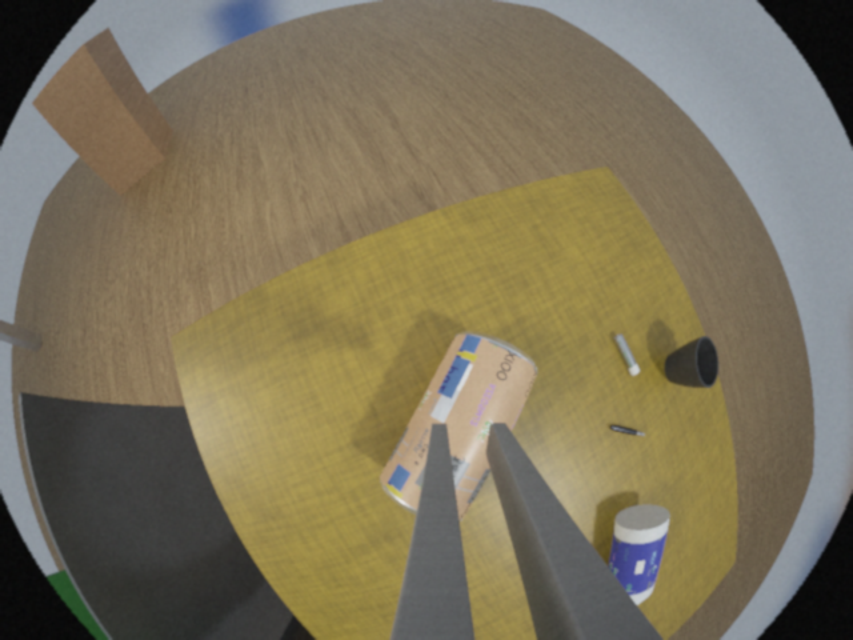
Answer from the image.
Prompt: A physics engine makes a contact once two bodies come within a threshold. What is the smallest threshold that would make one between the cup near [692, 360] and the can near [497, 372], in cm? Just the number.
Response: 18.4

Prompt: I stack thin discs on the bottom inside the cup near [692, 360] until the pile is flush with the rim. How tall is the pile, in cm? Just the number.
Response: 4.8

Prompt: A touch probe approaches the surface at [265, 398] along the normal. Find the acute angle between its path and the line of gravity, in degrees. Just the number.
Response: 0

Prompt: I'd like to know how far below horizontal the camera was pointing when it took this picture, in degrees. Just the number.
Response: 75

